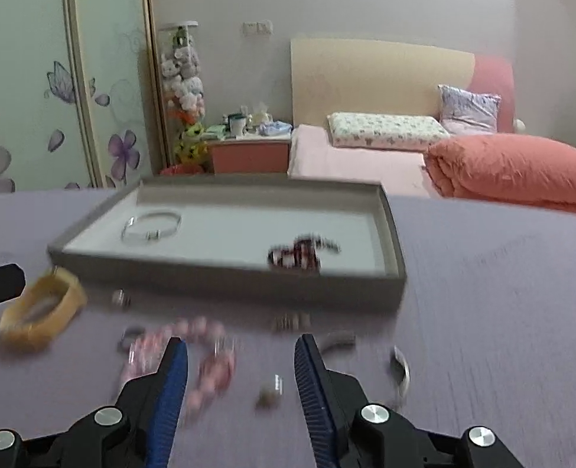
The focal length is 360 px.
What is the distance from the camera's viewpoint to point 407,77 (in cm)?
198.1

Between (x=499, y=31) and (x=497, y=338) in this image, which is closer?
(x=497, y=338)

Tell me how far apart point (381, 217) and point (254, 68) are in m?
1.986

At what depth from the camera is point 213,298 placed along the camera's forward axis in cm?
28.8

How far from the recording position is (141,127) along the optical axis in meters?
1.981

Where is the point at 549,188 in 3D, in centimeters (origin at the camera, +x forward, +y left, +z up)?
(100.5, -90.2, 16.7)

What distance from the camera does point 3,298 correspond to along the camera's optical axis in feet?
0.465

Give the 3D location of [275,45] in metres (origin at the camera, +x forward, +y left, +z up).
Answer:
(2.014, 0.050, 1.144)

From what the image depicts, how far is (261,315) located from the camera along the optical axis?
10.66 inches

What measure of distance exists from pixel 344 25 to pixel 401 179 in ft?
3.779

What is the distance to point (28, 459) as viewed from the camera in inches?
2.14

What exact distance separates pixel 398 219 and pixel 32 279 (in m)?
0.413

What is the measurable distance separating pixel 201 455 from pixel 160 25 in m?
2.428

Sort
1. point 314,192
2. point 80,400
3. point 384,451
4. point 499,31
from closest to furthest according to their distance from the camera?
point 384,451
point 80,400
point 314,192
point 499,31

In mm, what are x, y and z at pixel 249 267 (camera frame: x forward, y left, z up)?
(267, 29, -25)

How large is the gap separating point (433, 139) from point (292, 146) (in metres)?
0.747

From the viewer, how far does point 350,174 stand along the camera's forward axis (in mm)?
1448

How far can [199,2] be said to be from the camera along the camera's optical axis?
1899mm

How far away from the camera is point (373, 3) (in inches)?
72.84

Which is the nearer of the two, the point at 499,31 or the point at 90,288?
the point at 90,288

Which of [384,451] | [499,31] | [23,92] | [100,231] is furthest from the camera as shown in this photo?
[499,31]

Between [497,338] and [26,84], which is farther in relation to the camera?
[26,84]

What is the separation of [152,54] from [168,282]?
2193mm
